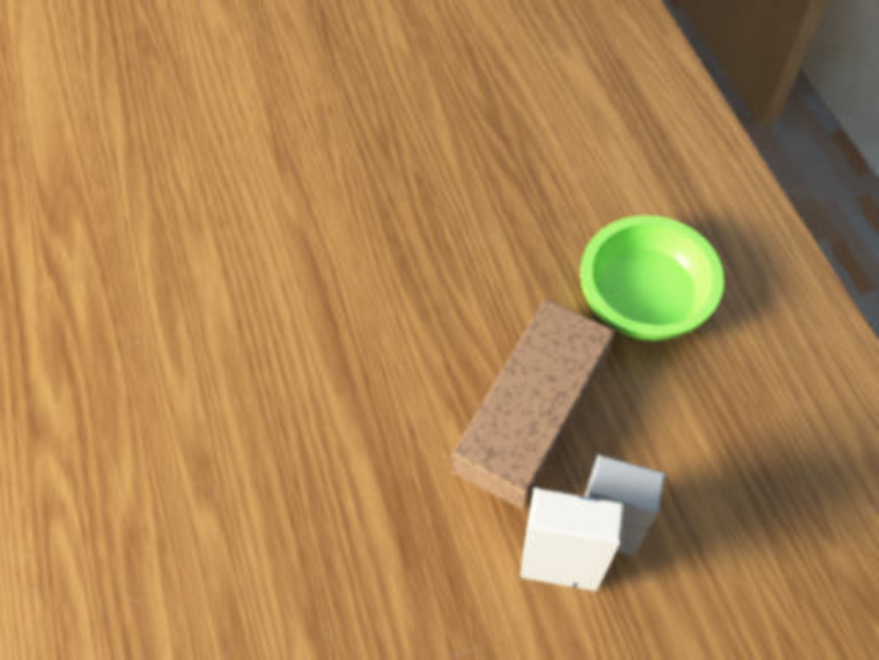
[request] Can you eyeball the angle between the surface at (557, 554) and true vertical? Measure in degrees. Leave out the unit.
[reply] 0
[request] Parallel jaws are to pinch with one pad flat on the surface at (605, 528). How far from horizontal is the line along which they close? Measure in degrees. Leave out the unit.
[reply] 89
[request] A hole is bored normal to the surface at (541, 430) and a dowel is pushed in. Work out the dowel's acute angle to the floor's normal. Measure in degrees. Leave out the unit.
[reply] 0
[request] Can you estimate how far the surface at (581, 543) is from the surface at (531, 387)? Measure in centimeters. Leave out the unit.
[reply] 8.4
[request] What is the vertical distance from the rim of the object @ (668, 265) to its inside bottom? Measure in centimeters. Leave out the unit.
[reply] 1.3
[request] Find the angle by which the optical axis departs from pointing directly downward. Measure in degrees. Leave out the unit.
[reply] 29
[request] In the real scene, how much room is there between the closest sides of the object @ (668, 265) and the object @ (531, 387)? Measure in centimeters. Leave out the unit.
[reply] 0.6
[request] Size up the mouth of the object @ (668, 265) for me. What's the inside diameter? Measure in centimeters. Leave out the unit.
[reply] 5.3
